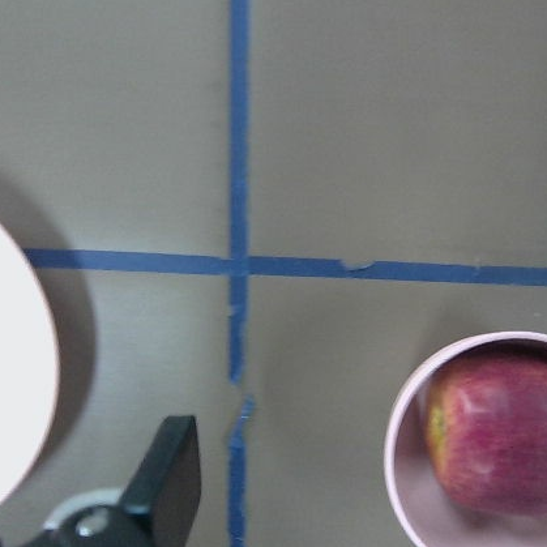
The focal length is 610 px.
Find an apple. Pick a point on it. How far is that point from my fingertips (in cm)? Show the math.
Where the fingertips would meet: pixel (379, 435), depth ≈ 15.9 cm
Apple: pixel (500, 404), depth ≈ 26.9 cm
Ahead = object depth - fingertip depth = 26.9 - 15.9 = 11.0 cm
Right of the fingertips ≈ 6.1 cm
Down from the fingertips ≈ 1.3 cm
Distance = √(ahead² + right² + down²) = √(11.0² + 6.1² + 1.3²) = 12.6 cm
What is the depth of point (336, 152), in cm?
31.0
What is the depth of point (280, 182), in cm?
31.0
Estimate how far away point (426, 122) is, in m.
0.31
